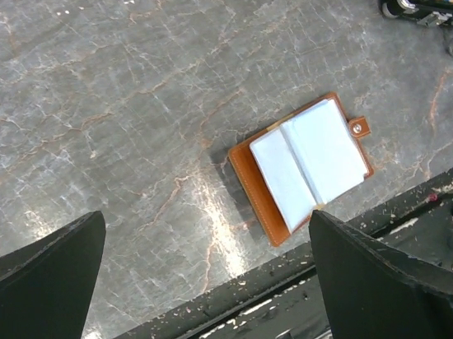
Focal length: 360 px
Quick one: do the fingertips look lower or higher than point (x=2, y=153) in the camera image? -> lower
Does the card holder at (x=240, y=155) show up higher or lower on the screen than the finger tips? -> higher
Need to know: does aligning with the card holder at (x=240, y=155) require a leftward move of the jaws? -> no
